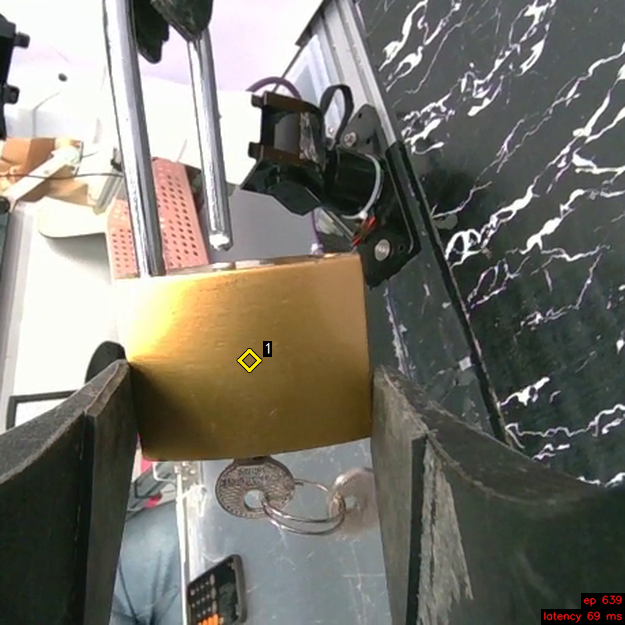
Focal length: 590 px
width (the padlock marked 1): 5.5 centimeters
